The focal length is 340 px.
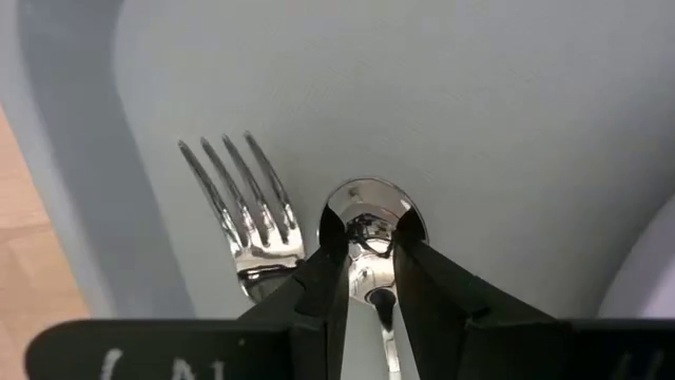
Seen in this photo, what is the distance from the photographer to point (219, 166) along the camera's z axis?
11.5 centimetres

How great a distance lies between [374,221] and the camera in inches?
4.60

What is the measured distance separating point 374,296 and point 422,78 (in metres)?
0.08

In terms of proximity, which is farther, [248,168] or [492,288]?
[248,168]

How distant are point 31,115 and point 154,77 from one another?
1.37 inches

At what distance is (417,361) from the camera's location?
84 millimetres

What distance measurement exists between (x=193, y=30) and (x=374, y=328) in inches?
4.74

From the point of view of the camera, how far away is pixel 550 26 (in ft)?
0.36

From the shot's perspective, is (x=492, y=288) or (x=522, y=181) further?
(x=522, y=181)

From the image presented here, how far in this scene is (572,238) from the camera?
0.12 metres

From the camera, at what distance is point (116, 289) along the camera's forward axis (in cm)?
11.2

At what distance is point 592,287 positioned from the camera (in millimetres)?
118

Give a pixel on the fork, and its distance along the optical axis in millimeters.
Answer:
(245, 207), 117 millimeters

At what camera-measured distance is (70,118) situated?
10.2 centimetres

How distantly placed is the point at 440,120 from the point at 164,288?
4.54 inches

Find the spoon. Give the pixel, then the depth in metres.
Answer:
[368,234], 0.117 metres

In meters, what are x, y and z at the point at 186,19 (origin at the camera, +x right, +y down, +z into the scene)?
(-0.049, -0.056, 0.108)

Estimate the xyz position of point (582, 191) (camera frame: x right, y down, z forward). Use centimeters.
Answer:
(8.2, -0.1, 11.5)
